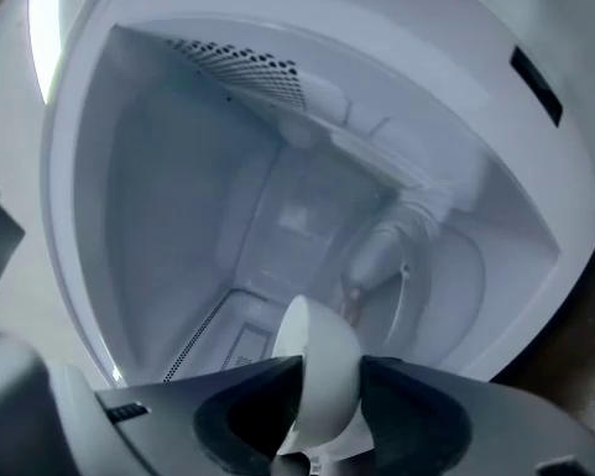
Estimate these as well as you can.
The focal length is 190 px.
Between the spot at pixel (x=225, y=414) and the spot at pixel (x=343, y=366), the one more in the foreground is the spot at pixel (x=225, y=414).
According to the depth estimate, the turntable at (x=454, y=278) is 8 centimeters from the camera.
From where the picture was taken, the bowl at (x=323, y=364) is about 8 centimeters away.
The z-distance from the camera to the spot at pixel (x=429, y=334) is 8 centimeters.
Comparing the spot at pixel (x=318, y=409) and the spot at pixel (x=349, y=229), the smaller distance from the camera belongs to the spot at pixel (x=318, y=409).
